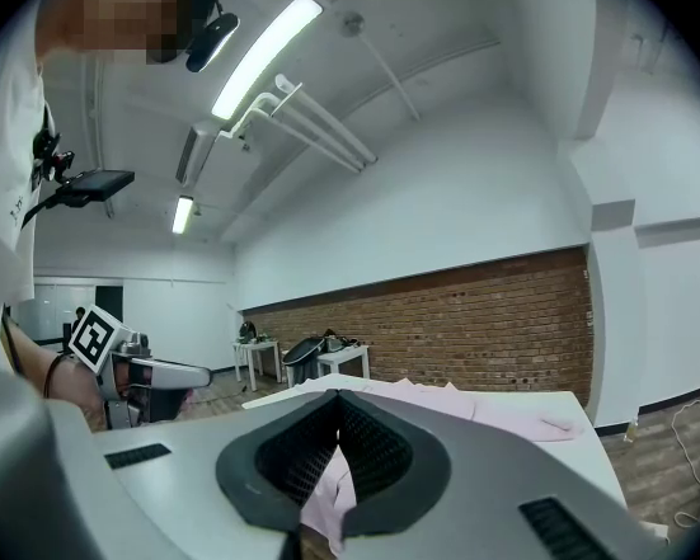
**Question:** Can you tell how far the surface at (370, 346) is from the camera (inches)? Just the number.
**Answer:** 80.4

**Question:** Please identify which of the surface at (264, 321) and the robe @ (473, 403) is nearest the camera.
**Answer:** robe @ (473, 403)

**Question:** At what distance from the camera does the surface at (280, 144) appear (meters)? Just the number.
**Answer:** 2.062

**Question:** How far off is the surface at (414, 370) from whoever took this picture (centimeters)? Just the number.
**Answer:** 171.5

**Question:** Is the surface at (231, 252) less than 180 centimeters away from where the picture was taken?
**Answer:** No.

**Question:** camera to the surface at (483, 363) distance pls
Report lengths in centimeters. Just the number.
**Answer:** 136.3

